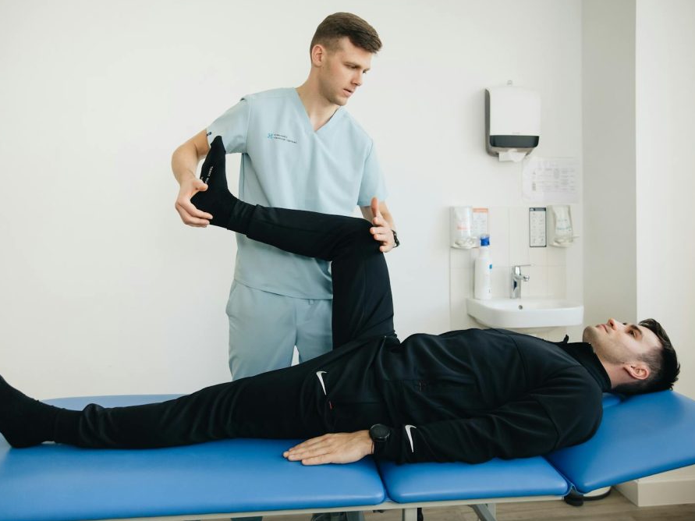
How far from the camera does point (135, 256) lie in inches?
92.6

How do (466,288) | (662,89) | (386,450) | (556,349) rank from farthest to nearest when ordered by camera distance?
(466,288), (662,89), (556,349), (386,450)

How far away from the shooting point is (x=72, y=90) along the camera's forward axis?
7.56 ft

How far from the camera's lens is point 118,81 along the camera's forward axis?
232 cm

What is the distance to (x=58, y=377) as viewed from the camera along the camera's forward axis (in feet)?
7.65

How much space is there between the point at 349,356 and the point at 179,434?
47 centimetres

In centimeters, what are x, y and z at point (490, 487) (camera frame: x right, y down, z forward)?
(30, 48, 113)

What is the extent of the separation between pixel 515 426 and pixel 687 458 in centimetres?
38

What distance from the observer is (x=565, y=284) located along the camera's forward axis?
2.66 m

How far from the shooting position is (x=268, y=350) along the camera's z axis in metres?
1.64

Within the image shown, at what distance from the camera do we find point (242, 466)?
47.0 inches

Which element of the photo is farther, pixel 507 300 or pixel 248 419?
pixel 507 300

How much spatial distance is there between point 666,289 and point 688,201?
0.37 metres

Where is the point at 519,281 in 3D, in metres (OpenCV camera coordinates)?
(0.81, 0.10, 2.54)

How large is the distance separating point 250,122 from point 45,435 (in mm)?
1031

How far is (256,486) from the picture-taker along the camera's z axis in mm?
1108

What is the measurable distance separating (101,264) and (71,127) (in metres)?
0.60

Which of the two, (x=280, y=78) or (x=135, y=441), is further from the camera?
(x=280, y=78)

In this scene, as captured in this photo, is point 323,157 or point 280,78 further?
point 280,78

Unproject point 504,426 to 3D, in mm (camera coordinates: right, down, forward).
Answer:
(356, 377, 1222)

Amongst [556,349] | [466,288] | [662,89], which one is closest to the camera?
[556,349]

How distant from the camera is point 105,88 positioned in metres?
2.32

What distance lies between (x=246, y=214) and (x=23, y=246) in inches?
53.3
